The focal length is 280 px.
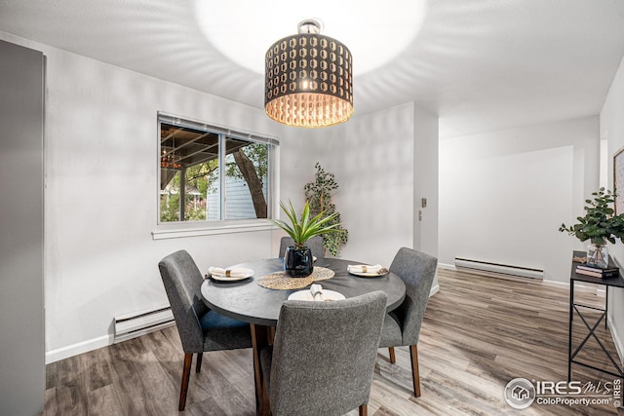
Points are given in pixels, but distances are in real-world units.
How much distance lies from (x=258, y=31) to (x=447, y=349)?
289 cm

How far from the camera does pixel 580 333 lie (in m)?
2.60

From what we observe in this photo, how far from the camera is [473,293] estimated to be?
3723mm

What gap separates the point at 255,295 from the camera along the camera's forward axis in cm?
150

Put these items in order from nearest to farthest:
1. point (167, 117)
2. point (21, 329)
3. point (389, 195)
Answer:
point (21, 329), point (167, 117), point (389, 195)

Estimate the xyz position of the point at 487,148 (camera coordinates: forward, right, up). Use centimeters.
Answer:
(473, 301, 102)

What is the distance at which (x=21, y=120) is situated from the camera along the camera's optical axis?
156 cm

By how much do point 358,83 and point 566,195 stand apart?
11.9 feet

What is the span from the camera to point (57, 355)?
2174 millimetres

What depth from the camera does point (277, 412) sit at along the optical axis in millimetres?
1048

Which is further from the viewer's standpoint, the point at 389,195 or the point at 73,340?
the point at 389,195

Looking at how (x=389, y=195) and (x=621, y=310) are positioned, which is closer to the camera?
(x=621, y=310)

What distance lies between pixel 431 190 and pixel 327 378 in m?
3.28

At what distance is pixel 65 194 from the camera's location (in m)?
2.22

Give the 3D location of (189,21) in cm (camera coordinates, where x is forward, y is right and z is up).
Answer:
(184, -81, 124)

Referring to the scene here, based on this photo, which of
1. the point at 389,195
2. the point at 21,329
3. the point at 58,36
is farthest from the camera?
the point at 389,195

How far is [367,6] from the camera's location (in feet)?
5.49

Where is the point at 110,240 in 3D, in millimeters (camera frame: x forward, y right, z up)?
(2445, -1780, -284)

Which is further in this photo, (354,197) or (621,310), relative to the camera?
(354,197)

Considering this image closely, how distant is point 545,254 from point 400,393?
3.86 meters

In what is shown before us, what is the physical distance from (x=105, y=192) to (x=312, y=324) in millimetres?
2384

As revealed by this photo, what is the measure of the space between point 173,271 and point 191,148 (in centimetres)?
197

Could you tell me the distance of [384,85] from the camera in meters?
2.84
